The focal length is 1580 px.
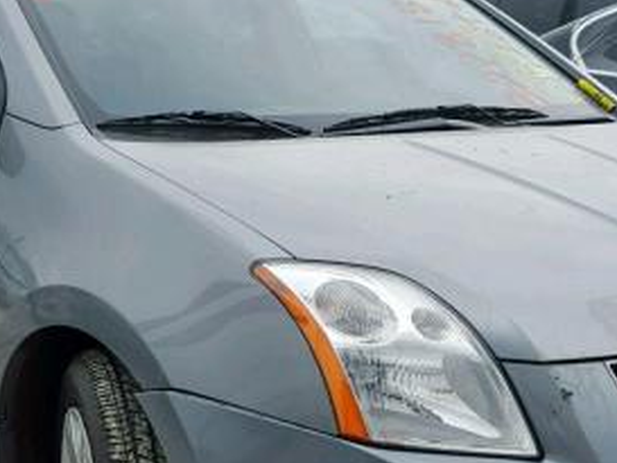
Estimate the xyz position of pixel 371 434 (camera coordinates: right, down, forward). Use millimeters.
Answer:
(98, 316, 2436)

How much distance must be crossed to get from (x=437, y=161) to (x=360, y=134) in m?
0.24

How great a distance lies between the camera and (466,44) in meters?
4.03

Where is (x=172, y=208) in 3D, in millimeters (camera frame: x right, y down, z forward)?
(-242, -40, 2822)

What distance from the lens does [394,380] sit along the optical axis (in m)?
2.48

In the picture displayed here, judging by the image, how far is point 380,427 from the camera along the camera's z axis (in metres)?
2.44

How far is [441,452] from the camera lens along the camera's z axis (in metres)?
2.42

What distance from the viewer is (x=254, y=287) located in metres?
2.59

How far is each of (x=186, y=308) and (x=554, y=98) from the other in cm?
156

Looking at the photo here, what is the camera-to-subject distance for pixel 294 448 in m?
2.48

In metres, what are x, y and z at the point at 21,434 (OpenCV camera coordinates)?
(-0.60, 0.42, 3.24)

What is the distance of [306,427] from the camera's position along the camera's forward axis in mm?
2469

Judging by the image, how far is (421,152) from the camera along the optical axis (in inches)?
128

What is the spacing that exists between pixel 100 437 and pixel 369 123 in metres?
0.99

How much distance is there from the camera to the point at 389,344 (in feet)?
8.23

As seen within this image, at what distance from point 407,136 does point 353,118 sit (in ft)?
0.43

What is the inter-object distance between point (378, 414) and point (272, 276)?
304 millimetres
